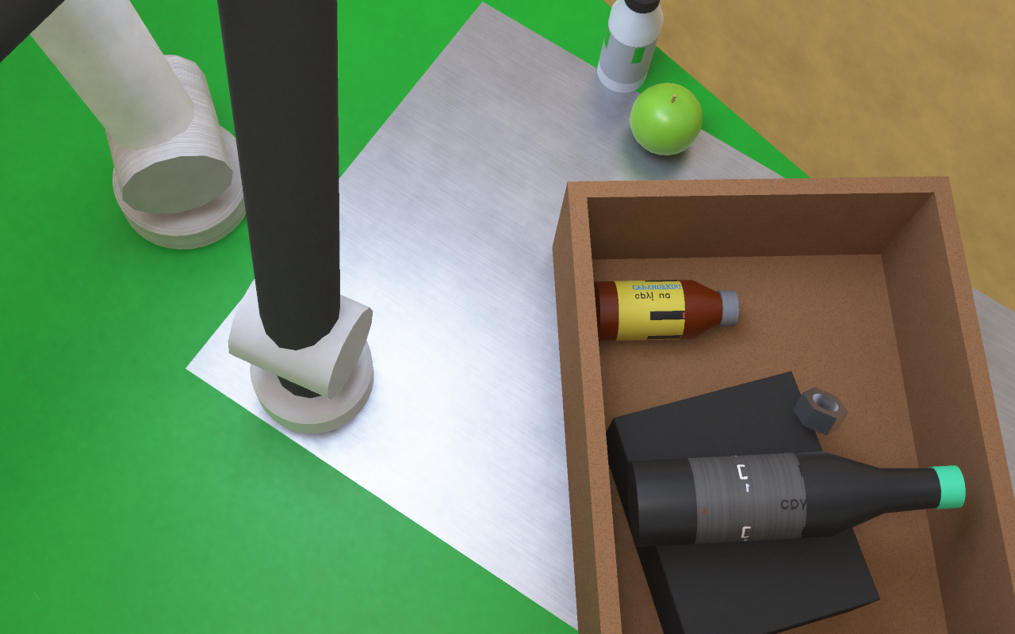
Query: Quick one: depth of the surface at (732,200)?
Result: 0.914 m
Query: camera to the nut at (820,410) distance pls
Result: 0.871 m
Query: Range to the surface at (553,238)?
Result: 1.016 m
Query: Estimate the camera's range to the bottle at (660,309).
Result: 0.944 m
